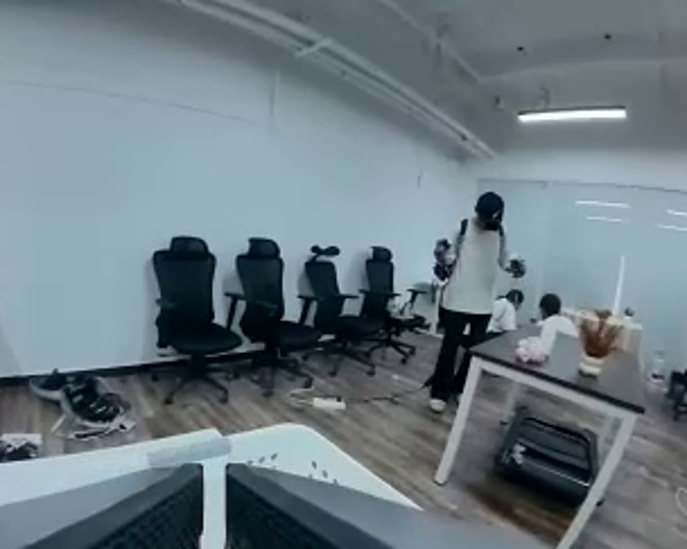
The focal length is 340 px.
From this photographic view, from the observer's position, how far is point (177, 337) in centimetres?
199.4

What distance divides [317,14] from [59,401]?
12.322 feet

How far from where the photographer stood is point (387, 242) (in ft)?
13.493

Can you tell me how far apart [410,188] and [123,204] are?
131.37 inches

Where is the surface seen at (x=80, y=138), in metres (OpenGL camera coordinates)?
(-1.614, 0.936, -1.675)

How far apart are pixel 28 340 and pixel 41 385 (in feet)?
1.080

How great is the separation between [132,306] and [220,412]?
0.994 metres

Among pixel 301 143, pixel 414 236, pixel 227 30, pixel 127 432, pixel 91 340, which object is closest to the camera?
pixel 127 432

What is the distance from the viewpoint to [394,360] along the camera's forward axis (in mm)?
3751

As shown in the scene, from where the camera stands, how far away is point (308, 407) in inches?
94.55

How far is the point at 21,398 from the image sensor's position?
55.62 inches

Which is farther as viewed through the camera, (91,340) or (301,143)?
(301,143)

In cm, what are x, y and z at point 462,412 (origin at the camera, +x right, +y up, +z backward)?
(60.7, -65.2, -168.1)

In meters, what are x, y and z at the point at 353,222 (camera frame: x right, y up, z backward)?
(0.114, 0.534, -3.646)

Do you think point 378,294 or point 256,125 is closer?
point 256,125

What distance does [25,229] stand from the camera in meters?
1.482

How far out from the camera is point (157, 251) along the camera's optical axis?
6.899ft

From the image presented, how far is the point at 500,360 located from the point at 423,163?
3.416m

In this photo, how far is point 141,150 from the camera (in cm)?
199.8

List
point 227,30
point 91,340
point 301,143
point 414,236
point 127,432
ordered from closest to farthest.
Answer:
point 127,432, point 91,340, point 227,30, point 301,143, point 414,236

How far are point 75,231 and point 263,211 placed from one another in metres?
1.515

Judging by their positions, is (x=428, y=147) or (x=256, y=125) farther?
(x=428, y=147)

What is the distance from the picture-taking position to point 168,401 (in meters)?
1.989
